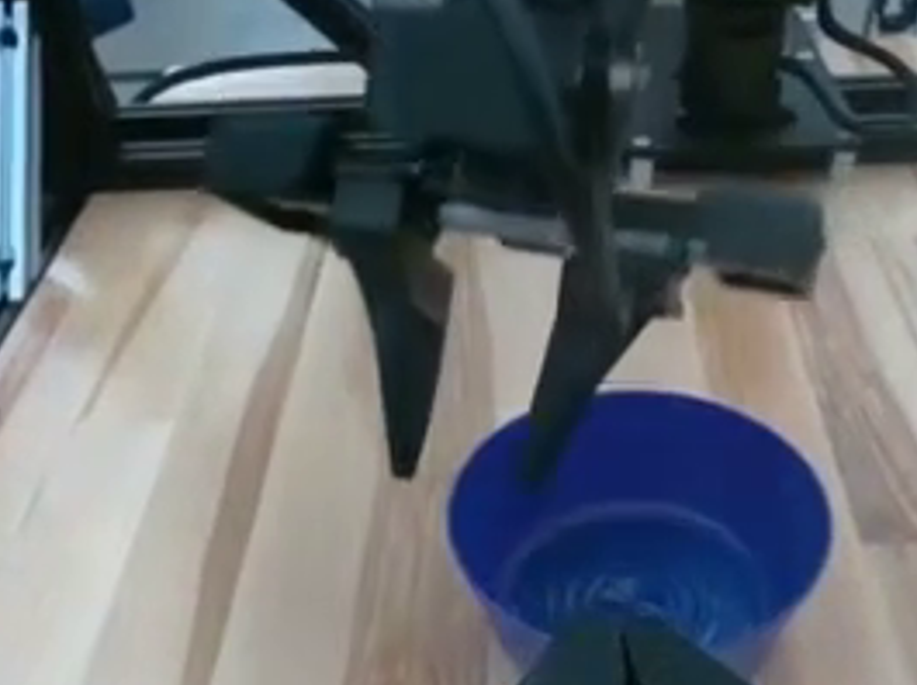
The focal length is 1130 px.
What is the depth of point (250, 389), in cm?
48.9
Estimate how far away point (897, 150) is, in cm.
61.6
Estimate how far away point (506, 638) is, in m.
0.35
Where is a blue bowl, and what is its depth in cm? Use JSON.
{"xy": [676, 524], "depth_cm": 40.2}
